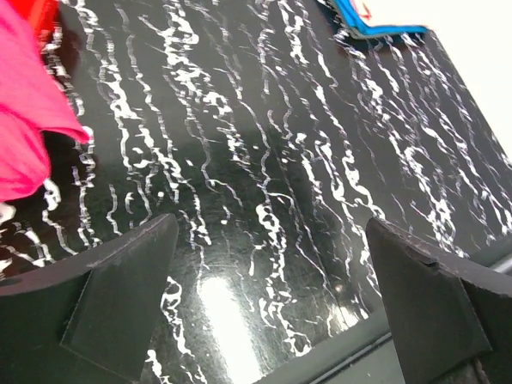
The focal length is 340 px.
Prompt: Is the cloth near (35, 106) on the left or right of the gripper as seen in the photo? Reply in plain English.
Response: The cloth near (35, 106) lies to the gripper's left.

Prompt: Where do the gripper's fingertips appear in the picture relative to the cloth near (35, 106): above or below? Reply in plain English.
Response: In the picture, the gripper's fingertips are below the cloth near (35, 106).

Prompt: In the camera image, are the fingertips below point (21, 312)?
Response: No.

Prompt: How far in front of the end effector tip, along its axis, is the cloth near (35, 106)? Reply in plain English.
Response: In the gripper's forward direction, the gap from the tips to the cloth near (35, 106) measures 6.8 inches.

